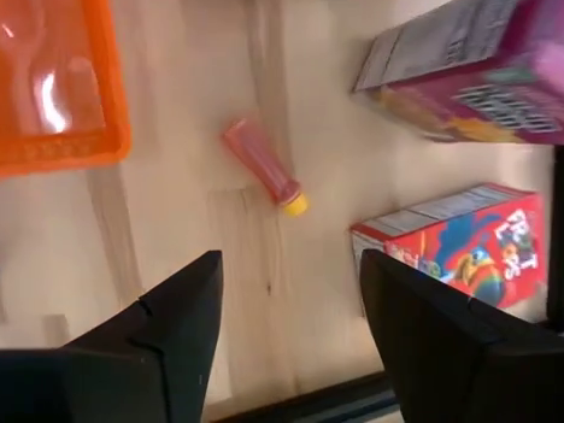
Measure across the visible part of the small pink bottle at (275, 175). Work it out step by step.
Real span: about 6.6 cm
Edges: (233, 124), (305, 210)
Span in the image = sqrt((305 - 233)^2 + (210 - 124)^2) = 112 px
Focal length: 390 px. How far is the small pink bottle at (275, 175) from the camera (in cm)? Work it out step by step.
Distance from the camera = focal length * real span / span in the image = 390 * 6.6 / 112 = 23.0 cm
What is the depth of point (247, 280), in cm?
24.8
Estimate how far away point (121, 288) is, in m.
0.23
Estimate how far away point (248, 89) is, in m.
0.23
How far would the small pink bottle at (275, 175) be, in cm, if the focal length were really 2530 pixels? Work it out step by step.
Distance from the camera = focal length * real span / span in the image = 2530 * 6.6 / 112 = 149.1 cm
